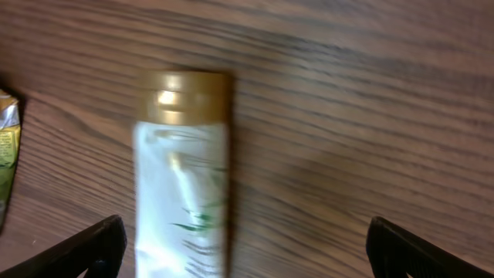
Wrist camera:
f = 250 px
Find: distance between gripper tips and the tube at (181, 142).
About 6.5 centimetres.
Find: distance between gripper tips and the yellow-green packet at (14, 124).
About 18.4 centimetres.
